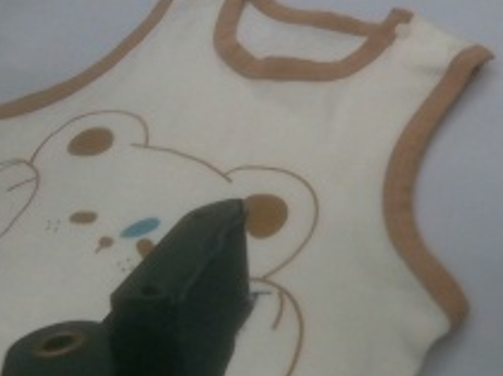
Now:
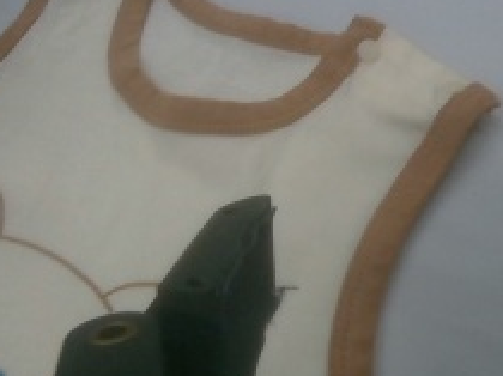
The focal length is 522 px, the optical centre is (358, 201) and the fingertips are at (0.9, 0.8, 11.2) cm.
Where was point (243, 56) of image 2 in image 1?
[312, 37]
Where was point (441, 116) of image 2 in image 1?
[453, 63]
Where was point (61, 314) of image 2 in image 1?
[195, 186]
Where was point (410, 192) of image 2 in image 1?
[434, 107]
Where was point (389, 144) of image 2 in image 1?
[418, 82]
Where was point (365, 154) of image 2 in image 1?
[402, 89]
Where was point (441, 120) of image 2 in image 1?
[454, 66]
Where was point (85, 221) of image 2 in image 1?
[207, 135]
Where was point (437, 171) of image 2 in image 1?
[452, 95]
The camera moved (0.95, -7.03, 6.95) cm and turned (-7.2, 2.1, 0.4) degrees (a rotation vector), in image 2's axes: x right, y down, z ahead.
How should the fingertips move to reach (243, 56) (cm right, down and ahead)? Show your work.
In image 1: (312, 37)
Lens distortion: small
Without the rotation = (312, 37) rotated by (7.2, -2.1, -0.4) degrees = (288, -39)
Parallax in y = -39 - 56 = -95 px
Pixels from centre = -39 - 201 = -240 px
Depth = (focal length · move down - pixels from centre · move ahead) / parallax = (522 · (-7.03) - (-240) · 6.95) / (-95) = (-3669.66 - (-1668)) / (-95) = -2001.66 / (-95) = 21.1 cm
Right of the camera = (x - centre x) · depth / focal length = (243 - 358) · 21.1 / 522 = -4.6 cm
Down from the camera = (y - centre y) · depth / focal length = (56 - 201) · 21.1 / 522 = -5.9 cm
Offset = (right, down, depth) - fingertips = (-4.6, -5.9, 21.1) - (0.9, 0.8, 11.2) = (-5.5, -6.7, 9.9) cm
If I closed now, would that point be between the fingertips? no
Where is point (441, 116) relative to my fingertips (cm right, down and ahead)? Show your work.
In image 1: (453, 63)
Lens distortion: small
Without the rotation = (453, 63) rotated by (7.2, -2.1, -0.4) degrees = (436, -10)
Parallax in y = -10 - 116 = -126 px
Pixels from centre = -10 - 201 = -211 px
Depth = (focal length · move down - pixels from centre · move ahead) / parallax = (522 · (-7.03) - (-211) · 6.95) / (-126) = (-3669.66 - (-1466.45)) / (-126) = -2203.21 / (-126) = 17.5 cm
Right of the camera = (x - centre x) · depth / focal length = (441 - 358) · 17.5 / 522 = 2.8 cm
Down from the camera = (y - centre y) · depth / focal length = (116 - 201) · 17.5 / 522 = -2.8 cm
Offset = (right, down, depth) - fingertips = (2.8, -2.8, 17.5) - (0.9, 0.8, 11.2) = (1.9, -3.6, 6.3) cm
If I closed now, would that point be between the fingertips? no
